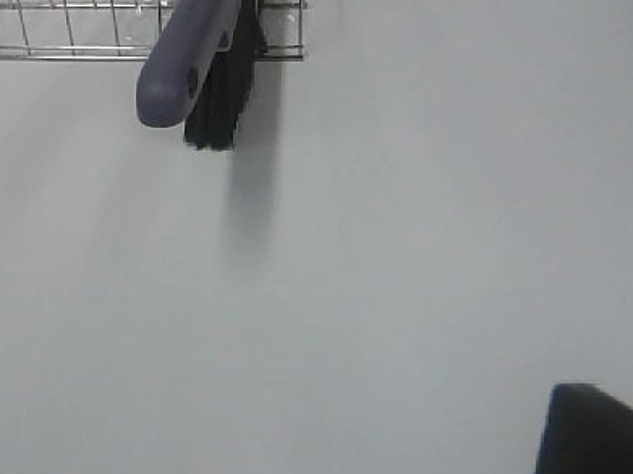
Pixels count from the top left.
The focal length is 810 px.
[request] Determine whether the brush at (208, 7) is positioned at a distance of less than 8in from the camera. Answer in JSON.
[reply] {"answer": false}
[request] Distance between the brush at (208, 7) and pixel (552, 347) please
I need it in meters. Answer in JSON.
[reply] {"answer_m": 0.273}
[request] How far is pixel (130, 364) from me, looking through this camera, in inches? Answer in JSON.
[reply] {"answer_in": 17.3}
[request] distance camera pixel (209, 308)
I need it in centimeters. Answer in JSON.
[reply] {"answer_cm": 47.1}
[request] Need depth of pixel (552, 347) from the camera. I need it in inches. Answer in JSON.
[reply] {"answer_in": 18.3}
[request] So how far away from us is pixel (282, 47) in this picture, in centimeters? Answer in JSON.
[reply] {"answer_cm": 66.8}
